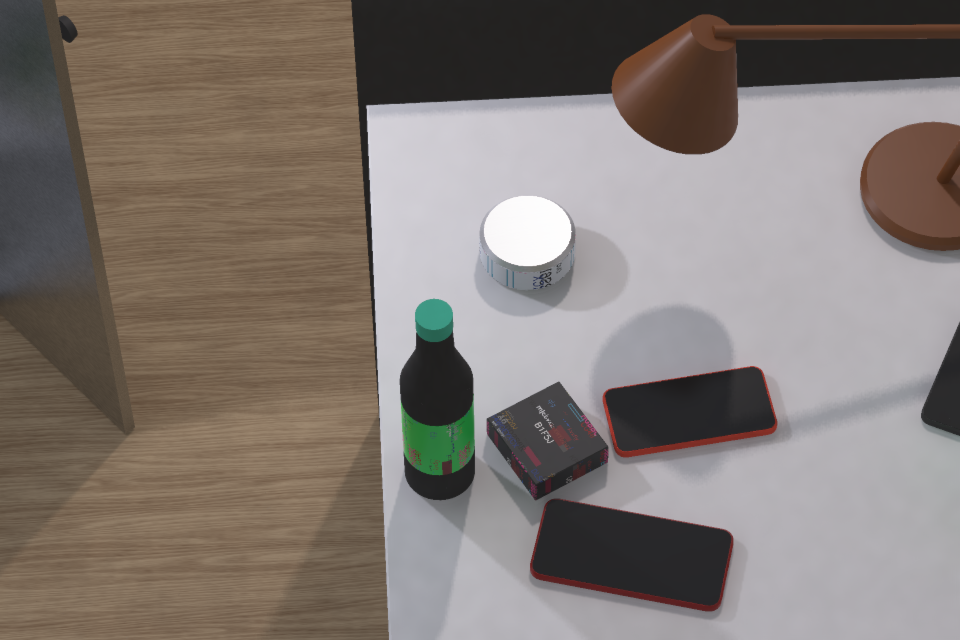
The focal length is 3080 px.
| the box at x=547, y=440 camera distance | 260cm |
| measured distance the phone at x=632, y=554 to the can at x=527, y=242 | 31cm |
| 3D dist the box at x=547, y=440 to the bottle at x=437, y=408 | 15cm |
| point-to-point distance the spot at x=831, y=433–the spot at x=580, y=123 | 40cm |
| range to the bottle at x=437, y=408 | 248cm |
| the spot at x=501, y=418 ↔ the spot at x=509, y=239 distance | 18cm |
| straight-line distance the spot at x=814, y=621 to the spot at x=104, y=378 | 114cm |
